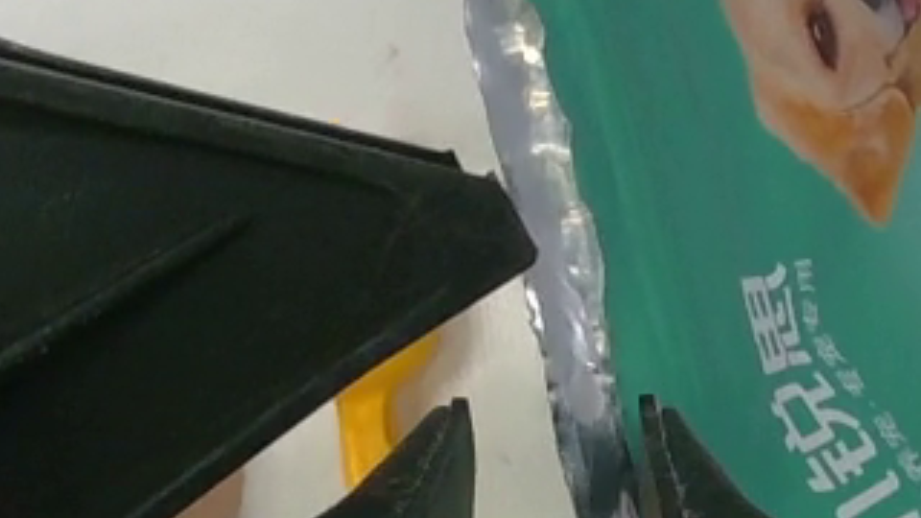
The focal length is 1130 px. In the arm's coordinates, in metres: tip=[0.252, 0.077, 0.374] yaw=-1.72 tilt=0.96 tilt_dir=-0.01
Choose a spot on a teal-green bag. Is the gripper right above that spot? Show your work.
Teal-green bag: at (769, 165)
Going straight down, the gripper lands at: (559, 433)
Gap right in the image ≈ 0.026 m
Gap up in the image ≈ 0.047 m
Image right, in the arm's axes = (cos(yaw), sin(yaw)) = (cos(-1.72), sin(-1.72)) = (-0.149, -0.989)
Image up, in the arm's axes = (-sin(yaw), cos(yaw)) = (0.989, -0.149)
Move = gap right * image right + gap up * image up = 0.026 * (-0.149, -0.989) + 0.047 * (0.989, -0.149) = (0.043, -0.033) m
Target = tip + move = (0.252, 0.077) + (0.043, -0.033) = (0.295, 0.044) m
Length of the move = sqrt(0.043^2 + (-0.033)^2) = 0.054 m
Lined up (within 0.02 m)? 0.054 >= 0.02, so no
